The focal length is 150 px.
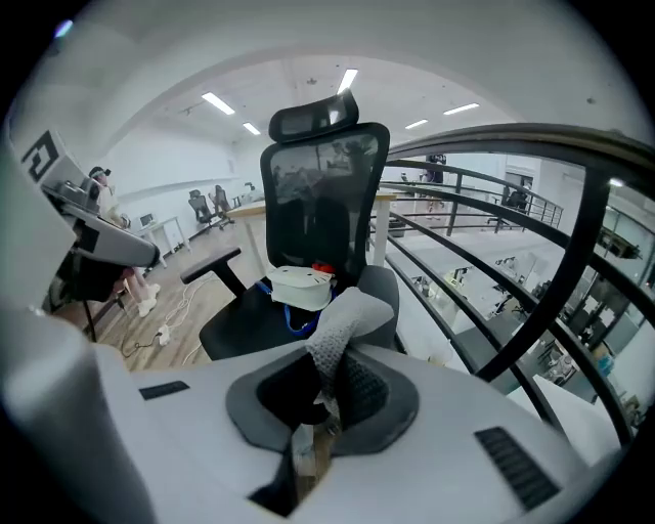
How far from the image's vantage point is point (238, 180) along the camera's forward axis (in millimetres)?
4728

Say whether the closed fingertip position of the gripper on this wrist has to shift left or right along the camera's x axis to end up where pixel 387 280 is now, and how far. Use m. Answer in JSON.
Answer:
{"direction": "right", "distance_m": 0.130}

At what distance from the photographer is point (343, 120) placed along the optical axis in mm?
388

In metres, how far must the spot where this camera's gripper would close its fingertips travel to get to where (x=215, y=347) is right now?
0.486

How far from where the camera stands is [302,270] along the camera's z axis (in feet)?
1.794

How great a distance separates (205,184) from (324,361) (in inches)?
212.33

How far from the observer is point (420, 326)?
2.447 feet

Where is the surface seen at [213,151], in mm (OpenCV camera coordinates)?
(-3588, -3461, 3469)

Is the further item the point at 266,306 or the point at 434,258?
the point at 434,258

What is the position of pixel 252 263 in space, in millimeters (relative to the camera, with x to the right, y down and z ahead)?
(-427, 0, 802)

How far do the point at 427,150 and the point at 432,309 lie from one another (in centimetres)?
73.0

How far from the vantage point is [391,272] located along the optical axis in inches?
13.59

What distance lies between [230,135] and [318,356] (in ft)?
21.561

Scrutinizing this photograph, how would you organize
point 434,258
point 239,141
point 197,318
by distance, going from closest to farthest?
point 197,318 → point 434,258 → point 239,141

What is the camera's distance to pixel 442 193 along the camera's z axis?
1.621 ft

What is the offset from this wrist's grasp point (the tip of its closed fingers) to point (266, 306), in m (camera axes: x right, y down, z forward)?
(-0.221, 0.104, 0.420)

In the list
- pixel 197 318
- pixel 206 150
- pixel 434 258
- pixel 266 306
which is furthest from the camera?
pixel 206 150

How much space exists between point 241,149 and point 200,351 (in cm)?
582.3

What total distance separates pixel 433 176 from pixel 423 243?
204.5 centimetres

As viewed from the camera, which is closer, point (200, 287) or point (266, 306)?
point (266, 306)

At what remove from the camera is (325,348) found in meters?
0.085

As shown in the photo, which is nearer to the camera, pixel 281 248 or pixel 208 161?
pixel 281 248

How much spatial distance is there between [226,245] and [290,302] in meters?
2.671

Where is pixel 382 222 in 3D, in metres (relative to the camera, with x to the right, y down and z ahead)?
(0.268, -0.207, 0.740)

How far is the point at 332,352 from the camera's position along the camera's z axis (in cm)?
8.5

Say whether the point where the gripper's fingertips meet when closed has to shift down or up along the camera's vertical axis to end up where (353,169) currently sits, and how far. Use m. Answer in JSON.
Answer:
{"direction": "up", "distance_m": 0.351}

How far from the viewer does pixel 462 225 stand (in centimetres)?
182.6
